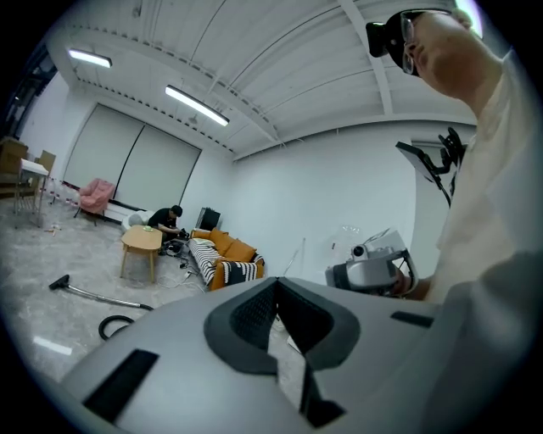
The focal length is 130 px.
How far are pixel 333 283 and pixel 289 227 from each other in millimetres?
1670

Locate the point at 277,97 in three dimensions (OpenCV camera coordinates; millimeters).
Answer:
(34, -1771, 1500)

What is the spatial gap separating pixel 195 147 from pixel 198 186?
115.2 cm

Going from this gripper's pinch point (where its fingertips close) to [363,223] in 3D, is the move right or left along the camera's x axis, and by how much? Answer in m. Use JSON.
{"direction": "right", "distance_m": 0.890}

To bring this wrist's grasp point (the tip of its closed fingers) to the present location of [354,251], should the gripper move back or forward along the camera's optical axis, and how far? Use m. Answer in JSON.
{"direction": "forward", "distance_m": 0.082}

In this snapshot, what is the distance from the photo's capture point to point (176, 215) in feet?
6.725

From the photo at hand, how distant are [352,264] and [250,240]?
2232 millimetres

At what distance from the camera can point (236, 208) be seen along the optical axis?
9.504 ft

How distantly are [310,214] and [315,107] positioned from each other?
5.139 feet

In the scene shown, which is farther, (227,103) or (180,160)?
(180,160)

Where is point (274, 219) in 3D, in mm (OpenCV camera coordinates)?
(-3, 44, 1989)

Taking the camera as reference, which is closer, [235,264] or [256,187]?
[235,264]

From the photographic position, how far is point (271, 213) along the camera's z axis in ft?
6.824

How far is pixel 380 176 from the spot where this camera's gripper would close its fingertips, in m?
1.591

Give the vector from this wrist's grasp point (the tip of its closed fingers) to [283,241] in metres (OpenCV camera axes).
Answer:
(0.119, 0.281, 1.654)

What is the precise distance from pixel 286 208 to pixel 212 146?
118.69 inches

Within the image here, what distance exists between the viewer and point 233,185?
3.347 m

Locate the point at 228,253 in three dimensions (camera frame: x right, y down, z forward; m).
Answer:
(-0.729, 0.584, 1.934)

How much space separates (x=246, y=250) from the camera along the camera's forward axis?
1.821 metres

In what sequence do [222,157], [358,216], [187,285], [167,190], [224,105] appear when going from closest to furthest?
[358,216] < [187,285] < [224,105] < [167,190] < [222,157]

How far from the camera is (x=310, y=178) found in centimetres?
174.9

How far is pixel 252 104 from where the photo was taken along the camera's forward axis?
5.624ft

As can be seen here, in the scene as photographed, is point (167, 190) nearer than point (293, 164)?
No

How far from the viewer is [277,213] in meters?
1.983

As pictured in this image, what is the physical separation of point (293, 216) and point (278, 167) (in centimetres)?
106.6

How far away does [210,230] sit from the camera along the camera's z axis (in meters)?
2.992

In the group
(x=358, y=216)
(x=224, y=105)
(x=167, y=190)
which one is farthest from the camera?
(x=167, y=190)
